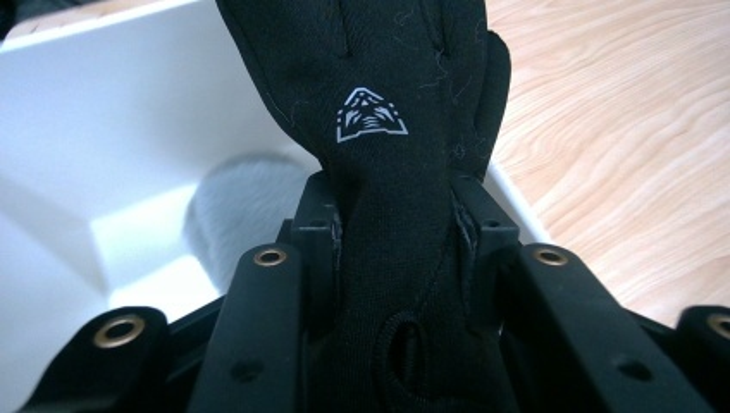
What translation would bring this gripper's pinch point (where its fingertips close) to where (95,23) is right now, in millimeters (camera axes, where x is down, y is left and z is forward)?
(-82, 128, 50)

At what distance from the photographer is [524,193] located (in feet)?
1.03

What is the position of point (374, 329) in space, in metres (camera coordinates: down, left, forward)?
(0.027, -0.002, 0.082)

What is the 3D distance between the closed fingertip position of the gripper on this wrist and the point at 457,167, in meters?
0.02

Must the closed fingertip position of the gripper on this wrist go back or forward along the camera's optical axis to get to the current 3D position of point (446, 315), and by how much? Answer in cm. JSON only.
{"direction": "back", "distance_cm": 2.5}

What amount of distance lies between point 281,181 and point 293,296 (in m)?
0.20

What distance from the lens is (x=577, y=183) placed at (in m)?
0.32

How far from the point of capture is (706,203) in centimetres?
32.6

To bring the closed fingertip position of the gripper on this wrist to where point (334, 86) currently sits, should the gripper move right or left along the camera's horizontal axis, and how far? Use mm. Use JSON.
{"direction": "left", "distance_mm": 18}

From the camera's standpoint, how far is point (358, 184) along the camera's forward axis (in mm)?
93

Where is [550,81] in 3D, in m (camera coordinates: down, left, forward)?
(-0.123, -0.181, 0.365)

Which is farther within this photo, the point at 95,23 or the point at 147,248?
the point at 147,248

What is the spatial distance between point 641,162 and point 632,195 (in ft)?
0.13

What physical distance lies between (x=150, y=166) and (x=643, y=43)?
0.49 m

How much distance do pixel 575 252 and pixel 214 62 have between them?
292 millimetres

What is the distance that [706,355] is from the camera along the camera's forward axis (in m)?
0.06

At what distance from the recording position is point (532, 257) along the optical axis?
0.08 m

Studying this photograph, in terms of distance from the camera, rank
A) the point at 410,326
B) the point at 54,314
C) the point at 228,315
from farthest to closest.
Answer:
the point at 54,314 > the point at 410,326 > the point at 228,315

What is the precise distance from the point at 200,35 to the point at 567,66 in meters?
0.35

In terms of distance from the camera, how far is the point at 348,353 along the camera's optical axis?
8.1 centimetres

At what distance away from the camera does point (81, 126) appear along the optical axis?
0.20m

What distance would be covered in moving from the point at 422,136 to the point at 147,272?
24.1 centimetres

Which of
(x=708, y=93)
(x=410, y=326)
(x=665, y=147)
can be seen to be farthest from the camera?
(x=708, y=93)

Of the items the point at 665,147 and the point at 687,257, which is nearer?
the point at 687,257

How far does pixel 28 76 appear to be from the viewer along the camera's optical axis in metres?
0.17

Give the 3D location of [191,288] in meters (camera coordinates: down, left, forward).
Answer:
(0.056, 0.119, 0.256)

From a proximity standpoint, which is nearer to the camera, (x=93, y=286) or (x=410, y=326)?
(x=410, y=326)
